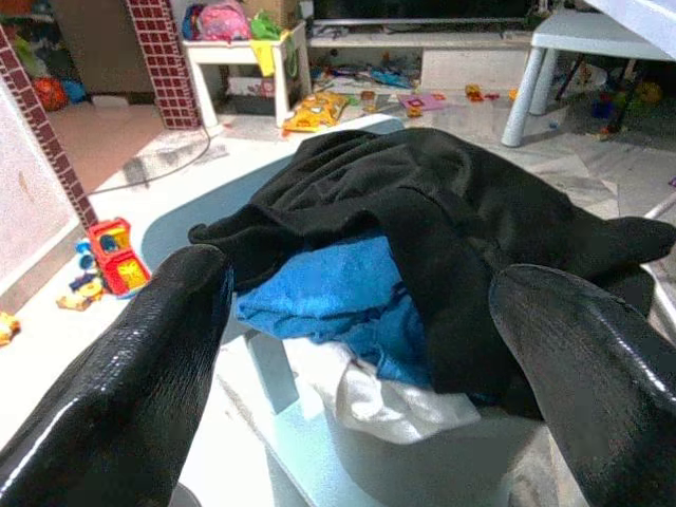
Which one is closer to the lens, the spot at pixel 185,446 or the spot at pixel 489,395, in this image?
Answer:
The spot at pixel 185,446.
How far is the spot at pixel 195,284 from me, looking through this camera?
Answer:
78 mm.
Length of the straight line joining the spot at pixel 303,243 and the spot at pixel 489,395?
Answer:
161 mm.
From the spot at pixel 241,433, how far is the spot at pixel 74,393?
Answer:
938 mm.
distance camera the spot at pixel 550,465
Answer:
840 mm.
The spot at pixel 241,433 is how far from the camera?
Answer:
906 mm.
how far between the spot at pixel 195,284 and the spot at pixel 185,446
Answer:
29 mm.
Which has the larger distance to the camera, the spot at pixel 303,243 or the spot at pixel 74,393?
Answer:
The spot at pixel 303,243.
